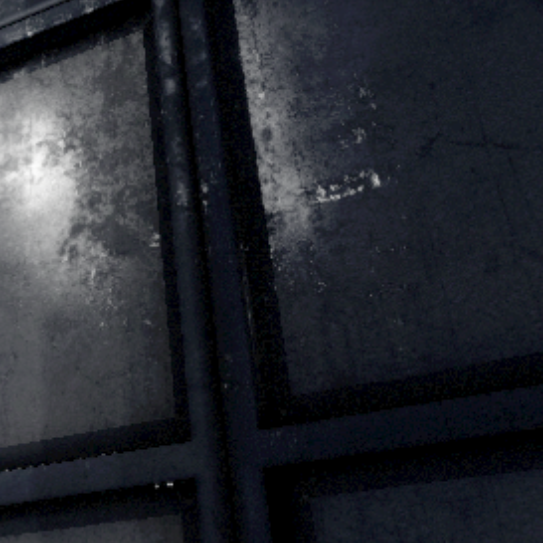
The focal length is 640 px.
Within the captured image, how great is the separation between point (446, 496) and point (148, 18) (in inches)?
45.6

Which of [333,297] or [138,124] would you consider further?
[138,124]

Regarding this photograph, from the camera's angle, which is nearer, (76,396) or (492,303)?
(492,303)

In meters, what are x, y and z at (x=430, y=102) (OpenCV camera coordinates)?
(0.28, -0.30, 1.16)

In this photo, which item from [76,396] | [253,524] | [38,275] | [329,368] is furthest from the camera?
[38,275]

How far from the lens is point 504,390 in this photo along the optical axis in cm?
94

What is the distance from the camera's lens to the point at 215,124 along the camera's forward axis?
48.4 inches

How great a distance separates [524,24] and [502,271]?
0.45 meters

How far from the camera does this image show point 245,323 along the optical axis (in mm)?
1098

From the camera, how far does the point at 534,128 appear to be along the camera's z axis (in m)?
1.09

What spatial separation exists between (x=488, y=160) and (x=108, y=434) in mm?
836

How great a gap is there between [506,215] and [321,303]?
335 mm

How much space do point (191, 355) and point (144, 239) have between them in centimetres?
29

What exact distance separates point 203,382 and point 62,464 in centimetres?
31

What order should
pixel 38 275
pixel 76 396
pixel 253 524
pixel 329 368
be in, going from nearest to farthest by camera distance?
pixel 253 524, pixel 329 368, pixel 76 396, pixel 38 275

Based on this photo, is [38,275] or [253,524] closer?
[253,524]

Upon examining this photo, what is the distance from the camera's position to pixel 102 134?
1381mm

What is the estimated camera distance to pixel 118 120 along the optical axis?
4.52ft

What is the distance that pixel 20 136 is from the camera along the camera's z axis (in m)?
1.46

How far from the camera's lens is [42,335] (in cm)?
128

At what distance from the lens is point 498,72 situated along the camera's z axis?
1.14 m

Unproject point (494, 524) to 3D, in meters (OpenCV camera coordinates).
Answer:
(0.32, 0.37, 0.94)

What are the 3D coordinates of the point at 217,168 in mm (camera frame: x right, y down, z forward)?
(-104, -195, 1197)
